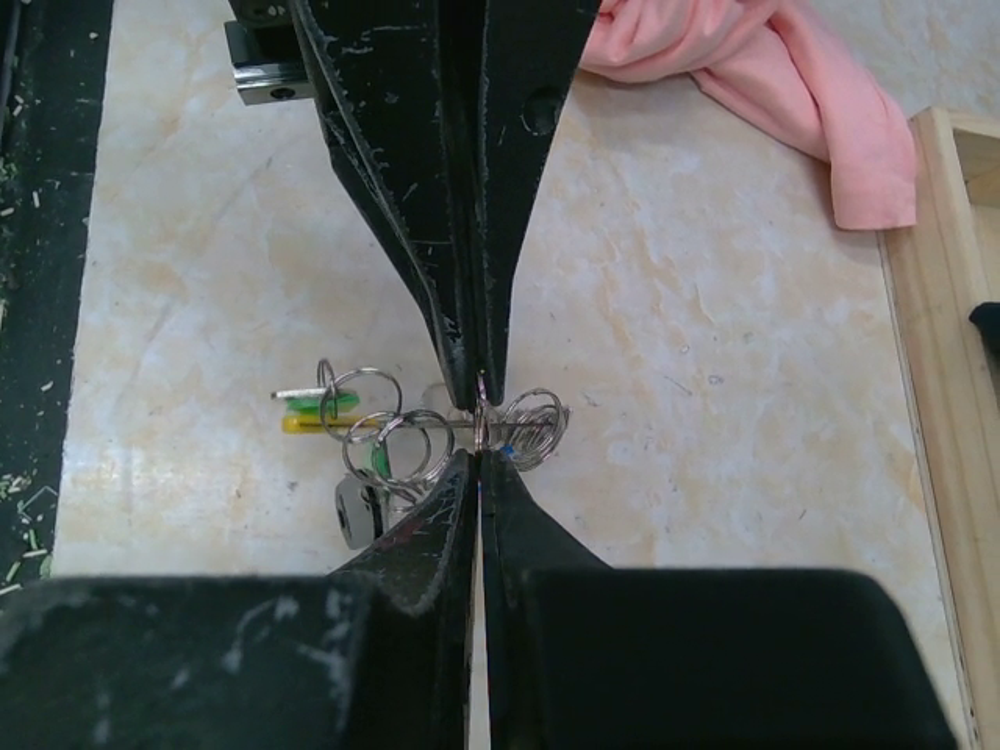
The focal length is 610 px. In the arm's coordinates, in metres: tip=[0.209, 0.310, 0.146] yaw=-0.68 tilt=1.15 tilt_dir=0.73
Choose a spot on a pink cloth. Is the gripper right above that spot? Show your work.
Pink cloth: at (766, 58)
Where the gripper would land: (383, 496)
Gap right in the image ≈ 0.216 m
Gap up in the image ≈ 0.269 m
Image right, in the arm's axes = (cos(yaw), sin(yaw)) = (cos(-0.68), sin(-0.68)) = (0.778, -0.629)
Image up, in the arm's axes = (-sin(yaw), cos(yaw)) = (0.629, 0.778)
Move = gap right × image right + gap up × image up = 0.216 × (0.778, -0.629) + 0.269 × (0.629, 0.778) = (0.337, 0.073) m
New position = tip + move = (0.209, 0.310) + (0.337, 0.073) = (0.546, 0.383) m
Distance to move = √(0.337² + 0.073²) = 0.345 m
Lined up (within 0.02 m)? 0.345 ≥ 0.02, so no
